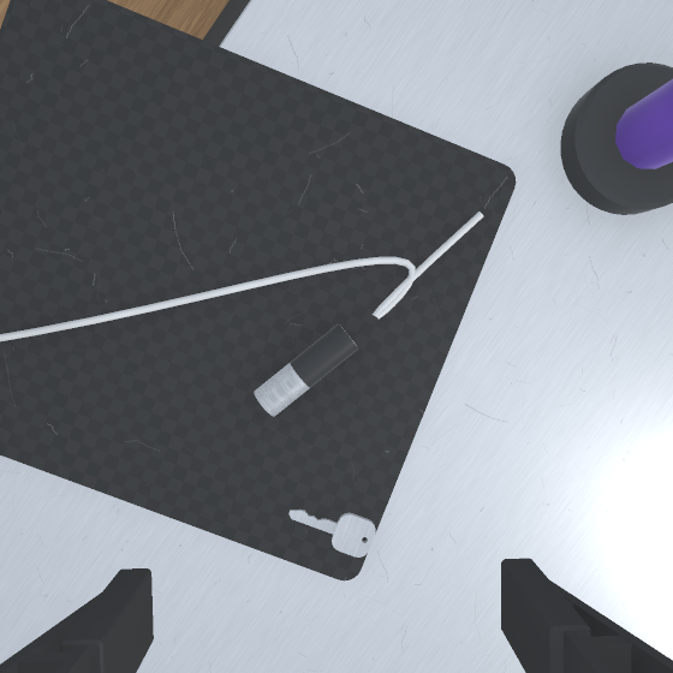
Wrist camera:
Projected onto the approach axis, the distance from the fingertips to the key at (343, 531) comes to 8.3 in.
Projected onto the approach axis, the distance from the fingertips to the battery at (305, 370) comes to 7.5 in.
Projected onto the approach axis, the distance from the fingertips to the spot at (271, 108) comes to 8.3 in.
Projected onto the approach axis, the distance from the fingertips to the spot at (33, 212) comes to 8.3 in.
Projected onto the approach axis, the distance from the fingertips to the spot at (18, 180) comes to 8.3 in.
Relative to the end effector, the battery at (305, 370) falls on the left.
